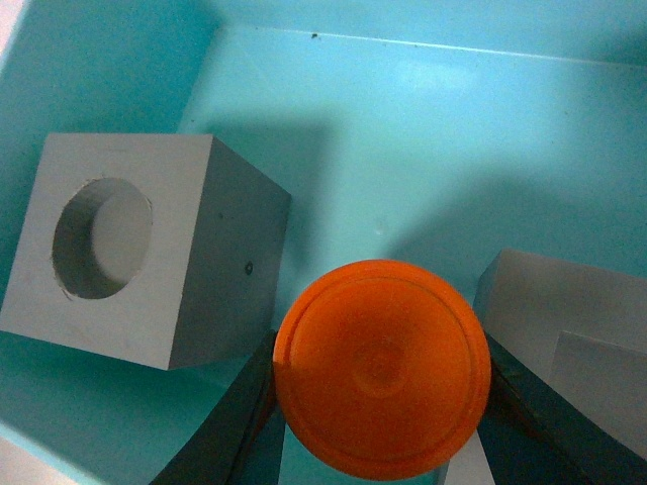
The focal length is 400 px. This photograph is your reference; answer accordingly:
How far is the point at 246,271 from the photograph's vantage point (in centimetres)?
18.5

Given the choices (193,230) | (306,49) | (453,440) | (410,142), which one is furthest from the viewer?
(306,49)

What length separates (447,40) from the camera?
21.7 centimetres

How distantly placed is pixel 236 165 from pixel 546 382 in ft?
0.444

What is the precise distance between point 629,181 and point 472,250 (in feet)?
0.253

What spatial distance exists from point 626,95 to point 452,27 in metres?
0.090

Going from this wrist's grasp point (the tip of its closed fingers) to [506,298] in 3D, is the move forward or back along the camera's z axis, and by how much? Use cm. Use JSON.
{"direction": "forward", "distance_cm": 2.2}

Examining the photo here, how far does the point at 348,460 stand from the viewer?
0.265 ft

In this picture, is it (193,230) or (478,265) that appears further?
(478,265)

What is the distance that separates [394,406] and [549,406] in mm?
29

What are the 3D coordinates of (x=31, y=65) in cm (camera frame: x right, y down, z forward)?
(-12.4, -7.7, 16.9)

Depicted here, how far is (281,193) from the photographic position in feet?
0.682

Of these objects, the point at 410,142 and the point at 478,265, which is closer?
the point at 478,265

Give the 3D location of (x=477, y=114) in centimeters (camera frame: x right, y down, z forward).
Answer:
(8.1, -7.0, 21.1)

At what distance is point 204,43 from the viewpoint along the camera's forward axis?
0.254m

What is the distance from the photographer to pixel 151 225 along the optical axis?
0.161 meters

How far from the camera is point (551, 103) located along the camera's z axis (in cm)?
20.2

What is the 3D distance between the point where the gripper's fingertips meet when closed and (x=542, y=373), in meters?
0.059

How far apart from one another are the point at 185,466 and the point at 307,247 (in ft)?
0.538

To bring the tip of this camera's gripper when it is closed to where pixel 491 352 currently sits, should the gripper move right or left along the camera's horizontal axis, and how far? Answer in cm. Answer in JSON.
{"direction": "right", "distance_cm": 2.8}

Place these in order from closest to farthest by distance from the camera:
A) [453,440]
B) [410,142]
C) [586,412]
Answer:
[453,440], [586,412], [410,142]

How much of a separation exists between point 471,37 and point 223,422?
0.721 feet

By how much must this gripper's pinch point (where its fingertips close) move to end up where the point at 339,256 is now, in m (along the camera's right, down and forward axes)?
(0.000, -0.018, 0.115)

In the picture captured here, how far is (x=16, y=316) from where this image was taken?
0.539 ft

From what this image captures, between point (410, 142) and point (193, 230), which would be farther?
point (410, 142)

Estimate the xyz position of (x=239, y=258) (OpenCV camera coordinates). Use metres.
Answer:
(-0.038, 0.005, 0.178)

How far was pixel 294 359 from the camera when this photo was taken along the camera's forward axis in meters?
0.086
